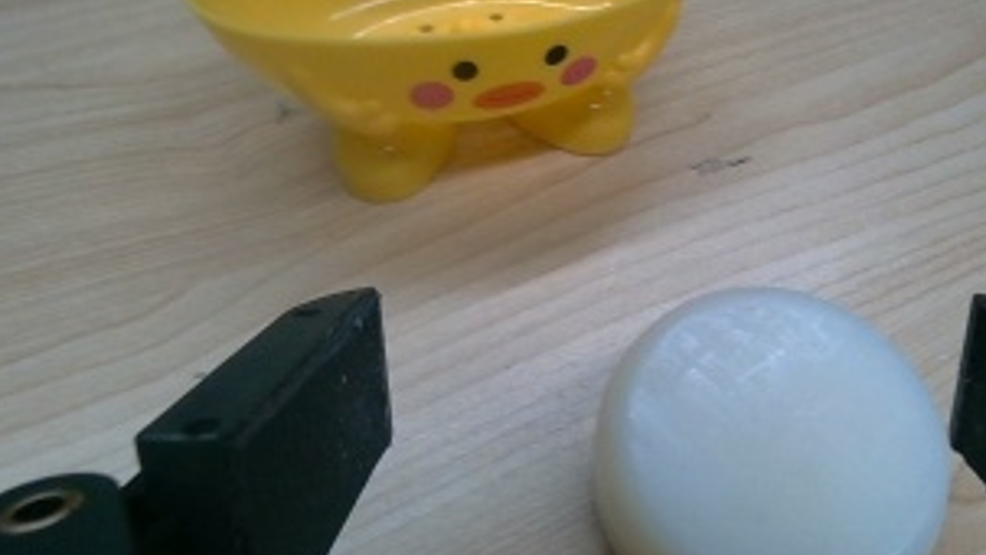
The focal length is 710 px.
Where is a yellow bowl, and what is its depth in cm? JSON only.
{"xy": [435, 11], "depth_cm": 20.3}
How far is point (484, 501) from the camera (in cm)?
15.3
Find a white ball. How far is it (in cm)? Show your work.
Position in the image: (775, 458)
Edges: (595, 465), (948, 465)
Apparent size = 948 - 595 = 353 px
Real size ≈ 6.5 cm
Distance = focal length · real size / apparent size = 710 · 6.5 / 353 = 13.1 cm
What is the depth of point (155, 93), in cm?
21.2
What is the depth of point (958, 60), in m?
0.252
